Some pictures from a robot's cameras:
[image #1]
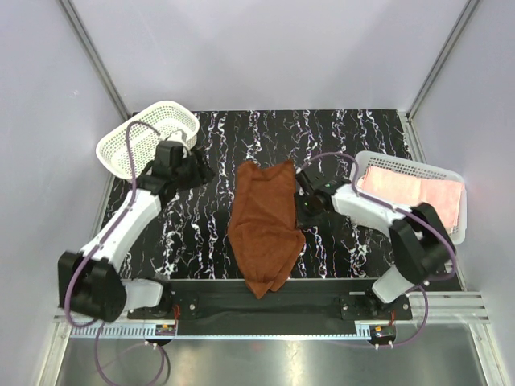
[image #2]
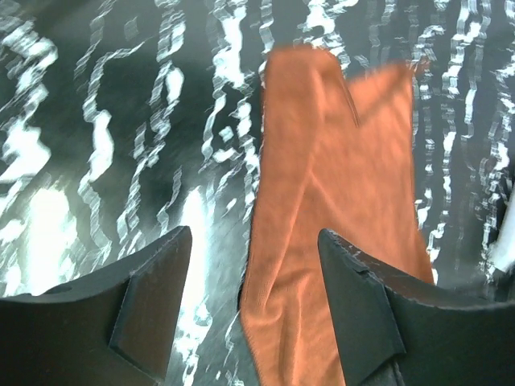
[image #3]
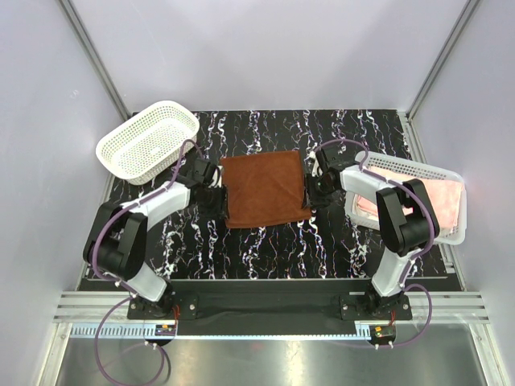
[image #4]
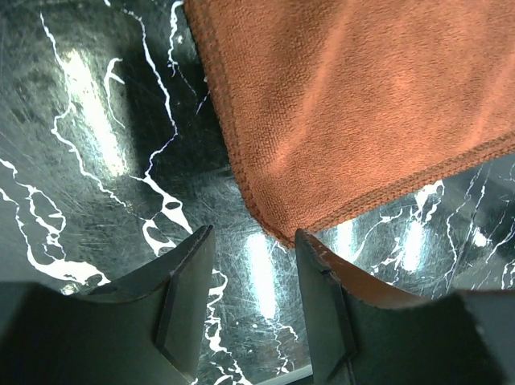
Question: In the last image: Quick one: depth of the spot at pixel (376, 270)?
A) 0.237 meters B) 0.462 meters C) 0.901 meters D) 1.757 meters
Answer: A)

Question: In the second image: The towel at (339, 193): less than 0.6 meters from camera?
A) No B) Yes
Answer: B)

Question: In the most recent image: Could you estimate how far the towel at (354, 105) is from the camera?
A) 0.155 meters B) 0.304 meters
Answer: A)

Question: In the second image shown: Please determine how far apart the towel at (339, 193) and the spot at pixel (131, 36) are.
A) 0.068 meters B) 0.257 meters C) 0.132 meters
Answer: B)

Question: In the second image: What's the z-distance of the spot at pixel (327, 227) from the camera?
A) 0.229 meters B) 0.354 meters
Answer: B)

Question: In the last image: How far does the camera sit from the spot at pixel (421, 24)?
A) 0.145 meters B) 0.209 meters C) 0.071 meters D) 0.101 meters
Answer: A)

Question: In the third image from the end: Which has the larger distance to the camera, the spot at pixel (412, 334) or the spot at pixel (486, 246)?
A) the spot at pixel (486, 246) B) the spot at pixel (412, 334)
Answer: A)

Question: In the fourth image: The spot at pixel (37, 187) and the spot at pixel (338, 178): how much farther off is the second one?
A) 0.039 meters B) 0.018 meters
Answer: A)

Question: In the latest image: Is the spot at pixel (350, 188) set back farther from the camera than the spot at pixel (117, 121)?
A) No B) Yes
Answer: B)

